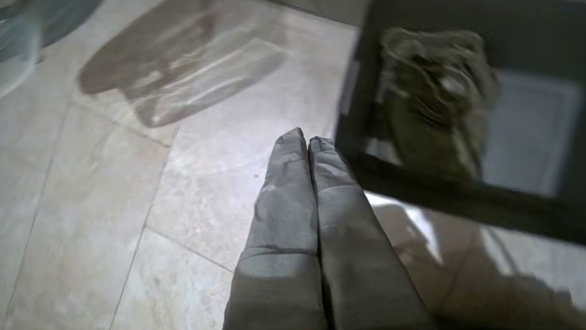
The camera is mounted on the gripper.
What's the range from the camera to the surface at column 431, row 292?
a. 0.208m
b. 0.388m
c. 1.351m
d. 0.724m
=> d
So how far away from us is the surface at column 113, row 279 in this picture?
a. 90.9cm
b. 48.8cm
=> a
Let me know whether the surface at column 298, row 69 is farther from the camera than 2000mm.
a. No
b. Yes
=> a
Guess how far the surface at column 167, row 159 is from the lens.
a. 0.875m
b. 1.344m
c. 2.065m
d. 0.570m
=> a
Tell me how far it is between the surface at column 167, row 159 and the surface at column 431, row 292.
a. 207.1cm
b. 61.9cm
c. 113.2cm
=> b
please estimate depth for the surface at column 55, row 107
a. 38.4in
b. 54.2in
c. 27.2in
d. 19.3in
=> a
